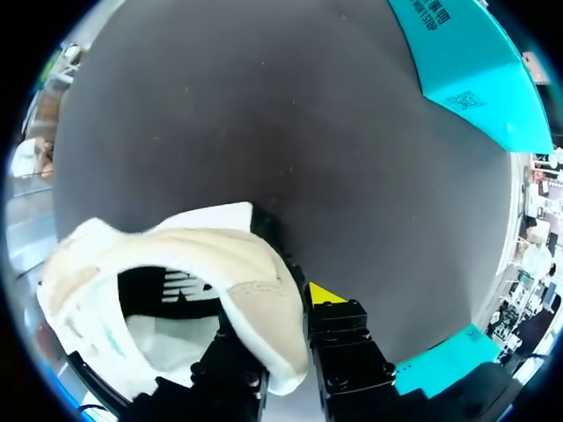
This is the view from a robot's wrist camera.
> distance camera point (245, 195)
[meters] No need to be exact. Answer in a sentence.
Point (245, 195) sits 0.15 m from the camera.
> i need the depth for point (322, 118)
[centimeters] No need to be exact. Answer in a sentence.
Point (322, 118) appears at a camera distance of 14 cm.
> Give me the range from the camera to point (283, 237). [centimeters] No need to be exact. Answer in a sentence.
Looking through the camera, point (283, 237) is about 16 cm away.
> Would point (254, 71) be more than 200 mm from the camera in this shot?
No
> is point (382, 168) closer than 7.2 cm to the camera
No
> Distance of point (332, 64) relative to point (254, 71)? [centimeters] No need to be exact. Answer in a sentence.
As the crow flies, point (254, 71) to point (332, 64) is 7 cm.
